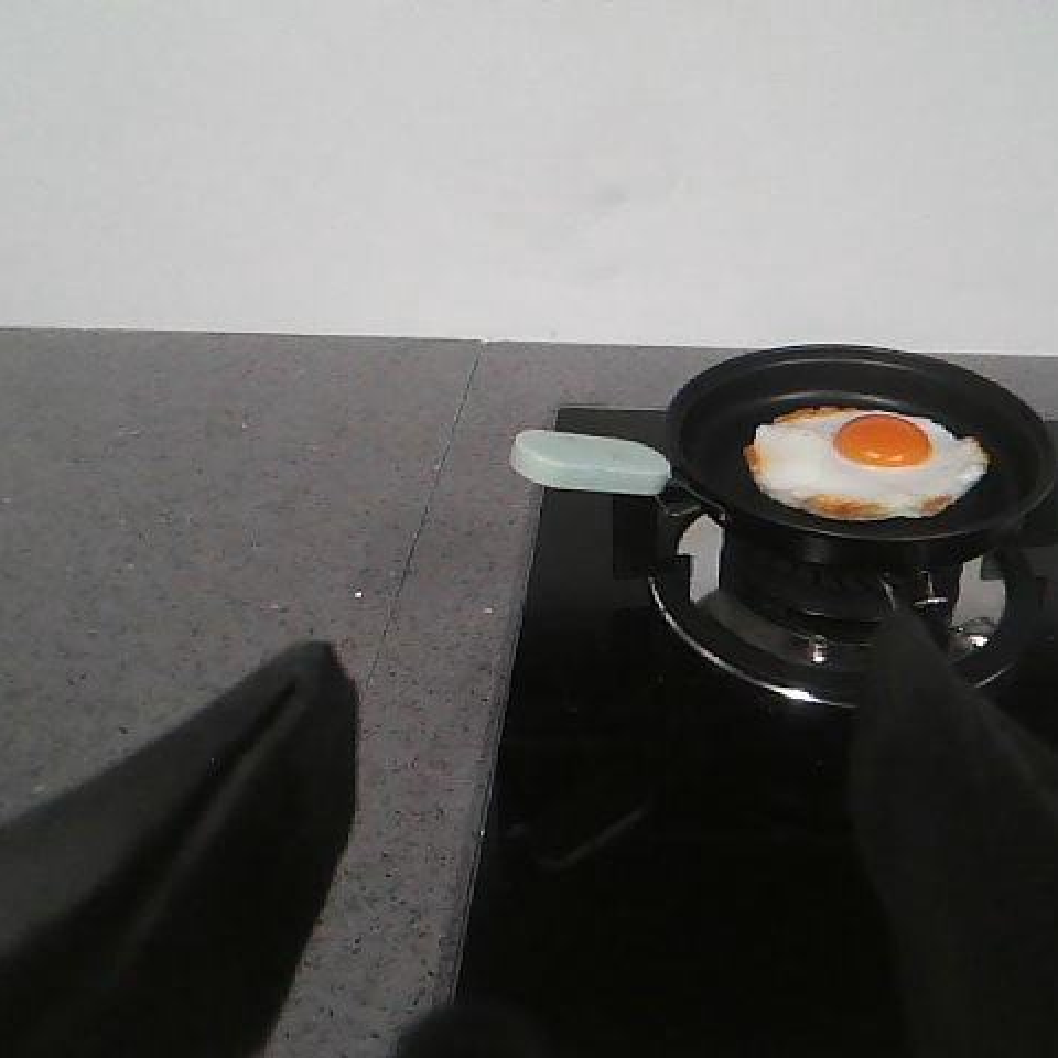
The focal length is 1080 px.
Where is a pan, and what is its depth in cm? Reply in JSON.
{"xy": [741, 395], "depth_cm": 52.4}
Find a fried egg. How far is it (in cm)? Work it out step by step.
Location: (854, 463)
Edges: (748, 463), (986, 463)
Size in pixels = 986 - 748 = 238 px
Physical size: about 10.3 cm
Distance = focal length * physical size / size in pixels = 1080 * 10.3 / 238 = 46.7 cm
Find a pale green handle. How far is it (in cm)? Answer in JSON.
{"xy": [558, 461], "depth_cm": 39.0}
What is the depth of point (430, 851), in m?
0.39
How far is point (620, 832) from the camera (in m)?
0.40
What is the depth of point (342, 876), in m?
0.38
